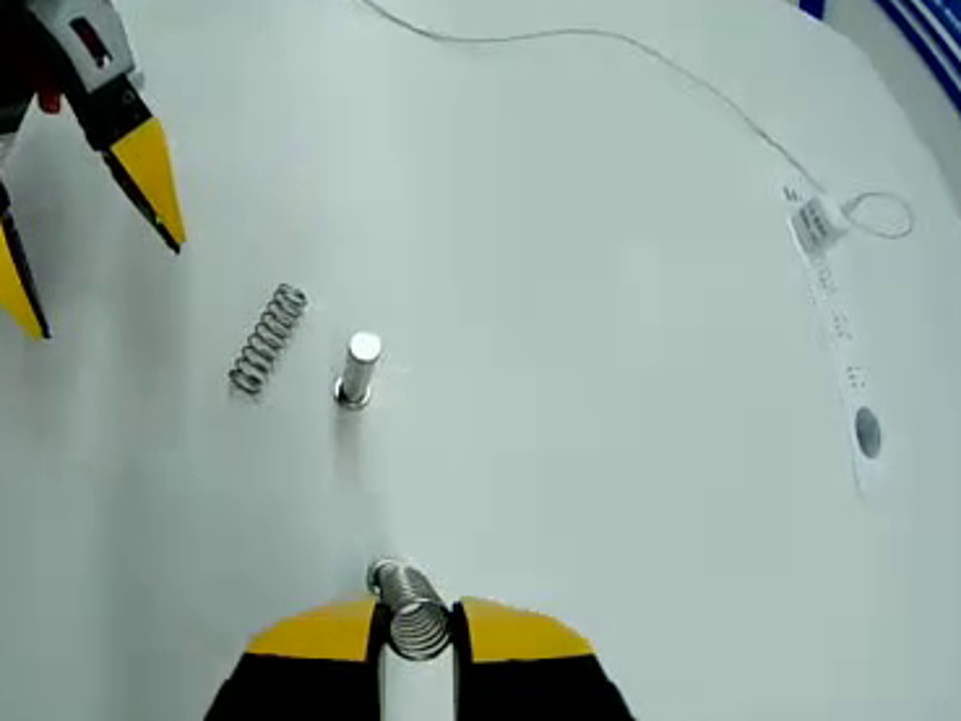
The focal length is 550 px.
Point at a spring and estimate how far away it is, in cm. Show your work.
Location: (282, 313)
Edges: (241, 389), (296, 288)
Span in pixels = sqrt((296 - 241)**2 + (389 - 288)**2) = 115 px
True span ~ 5.2 cm
Distance from the camera = focal length * true span / span in pixels = 550 * 5.2 / 115 = 24.9 cm
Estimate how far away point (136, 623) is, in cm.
18.9
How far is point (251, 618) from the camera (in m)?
0.202
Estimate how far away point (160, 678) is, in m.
0.182
